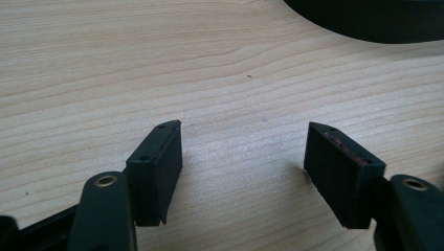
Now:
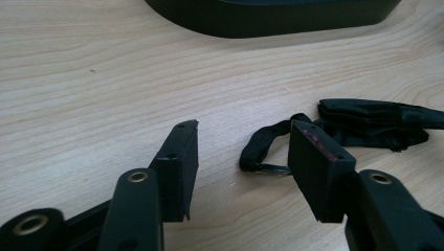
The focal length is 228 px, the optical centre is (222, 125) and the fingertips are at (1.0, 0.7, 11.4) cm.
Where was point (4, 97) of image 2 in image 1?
[176, 100]
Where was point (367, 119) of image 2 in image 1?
out of view
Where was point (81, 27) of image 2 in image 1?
[231, 31]
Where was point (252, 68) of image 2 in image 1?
[424, 80]
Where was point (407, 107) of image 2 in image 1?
out of view
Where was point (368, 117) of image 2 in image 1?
out of view
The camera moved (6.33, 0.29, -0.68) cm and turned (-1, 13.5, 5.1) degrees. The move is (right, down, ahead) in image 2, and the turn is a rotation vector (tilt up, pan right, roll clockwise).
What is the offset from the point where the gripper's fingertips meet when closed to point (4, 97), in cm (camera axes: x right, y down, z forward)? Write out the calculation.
Same point in image 1: (176, 100)
Lens distortion: small
Corrected for the turn = (176, 100) rotated by (1, -13.5, -5.1) degrees = (114, 101)
Parallax in x = 114 - 4 = 110 px
Pixels from centre = 114 - 222 = -108 px
Depth = (focal length * move right - pixels from centre * move ahead) / parallax = (228 * 6.33 - (-108) * (-0.68)) / 110 = (1443.24 - 73.44) / 110 = 1369.8 / 110 = 12.5 cm
Right of the camera = (x - centre x) * depth / focal length = (4 - 222) * 12.5 / 228 = -12.0 cm
Down from the camera = (y - centre y) * depth / focal length = (97 - 125) * 12.5 / 228 = -1.5 cm
From the fingertips = (right, down, depth) - fingertips = (-12.0, -1.5, 12.5) - (1.0, 0.7, 11.4) = (-13.0, -2.2, 1.1) cm
Would the fingertips close on that exact spot? no
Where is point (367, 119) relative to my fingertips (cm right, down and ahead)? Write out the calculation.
Same point in image 1: out of view, so can't triangulate
Depth by eye ~ 15.1 cm
Right of the camera = (x - centre x) * depth / focal length = (367 - 222) * 15.1 / 228 = 9.6 cm
Down from the camera = (y - centre y) * depth / focal length = (119 - 125) * 15.1 / 228 = -0.4 cm
From the fingertips = (right, down, depth) - fingertips = (9.6, -0.4, 15.1) - (1.0, 0.7, 11.4) = (8.6, -1.1, 3.7) cm
Would the fingertips close on that exact spot? no
